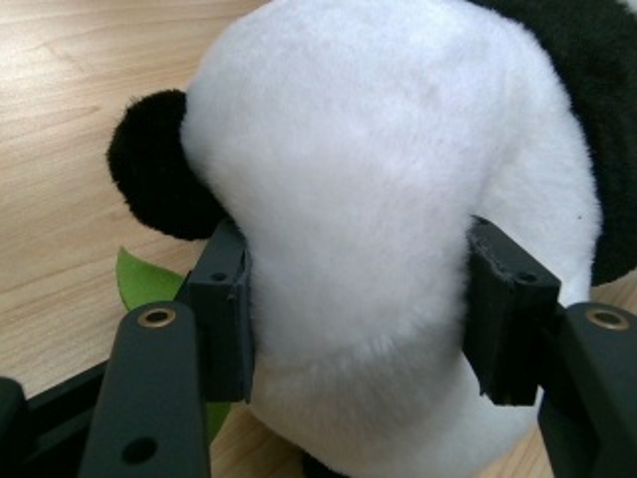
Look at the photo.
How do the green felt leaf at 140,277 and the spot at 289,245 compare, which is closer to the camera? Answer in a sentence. In the depth comparison of the green felt leaf at 140,277 and the spot at 289,245, the closer one is the spot at 289,245.
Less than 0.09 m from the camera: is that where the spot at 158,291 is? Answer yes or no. No.
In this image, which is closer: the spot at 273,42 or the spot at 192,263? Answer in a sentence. Out of the spot at 273,42 and the spot at 192,263, closest to the camera is the spot at 273,42.
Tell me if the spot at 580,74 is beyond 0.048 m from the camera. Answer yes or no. Yes.
